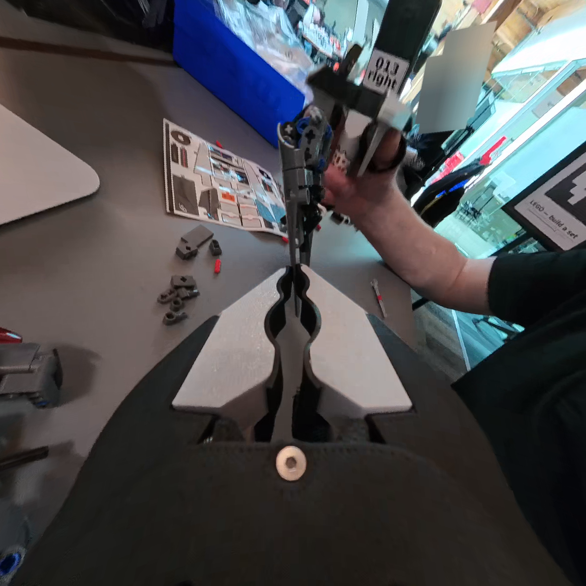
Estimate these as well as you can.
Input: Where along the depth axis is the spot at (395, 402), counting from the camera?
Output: 6.4 centimetres, roughly.
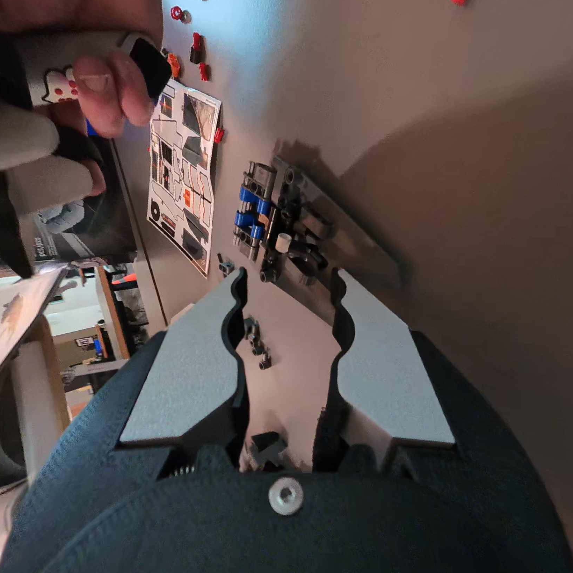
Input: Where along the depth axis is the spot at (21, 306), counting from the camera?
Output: 31.3 centimetres, roughly.
